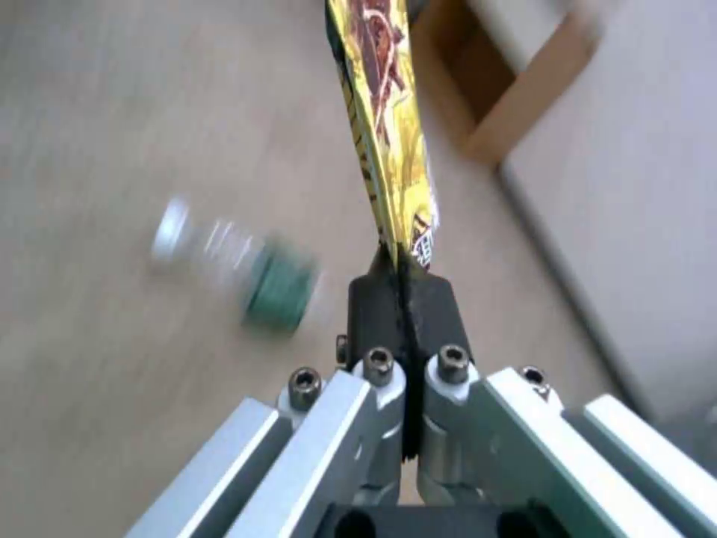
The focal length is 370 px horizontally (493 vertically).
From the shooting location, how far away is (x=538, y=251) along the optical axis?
1.332 m

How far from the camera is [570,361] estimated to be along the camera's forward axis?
110.5cm

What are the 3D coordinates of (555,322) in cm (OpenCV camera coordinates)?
(63.5, 12.7, 117.7)

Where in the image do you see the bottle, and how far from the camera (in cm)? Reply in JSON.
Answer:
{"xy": [239, 273], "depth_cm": 41.8}

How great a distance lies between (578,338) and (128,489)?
1.347 meters

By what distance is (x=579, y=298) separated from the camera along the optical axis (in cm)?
124.7

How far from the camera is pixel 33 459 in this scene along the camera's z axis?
0.770 ft

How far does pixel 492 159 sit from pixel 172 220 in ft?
3.919

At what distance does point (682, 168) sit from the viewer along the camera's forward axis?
1084 mm

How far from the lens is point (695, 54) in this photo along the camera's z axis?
1.067m

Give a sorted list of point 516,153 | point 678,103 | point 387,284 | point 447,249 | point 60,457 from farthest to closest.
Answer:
1. point 516,153
2. point 678,103
3. point 447,249
4. point 60,457
5. point 387,284

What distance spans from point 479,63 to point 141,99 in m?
1.284

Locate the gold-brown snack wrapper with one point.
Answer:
[385, 126]

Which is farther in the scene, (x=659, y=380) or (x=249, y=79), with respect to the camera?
(x=659, y=380)

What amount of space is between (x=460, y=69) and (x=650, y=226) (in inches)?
30.67

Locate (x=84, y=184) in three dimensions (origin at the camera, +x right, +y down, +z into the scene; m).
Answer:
(-0.262, -0.061, 0.342)

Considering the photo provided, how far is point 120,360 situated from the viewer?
29.5cm

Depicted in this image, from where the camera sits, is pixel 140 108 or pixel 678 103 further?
pixel 678 103

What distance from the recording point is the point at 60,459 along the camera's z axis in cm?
24.4
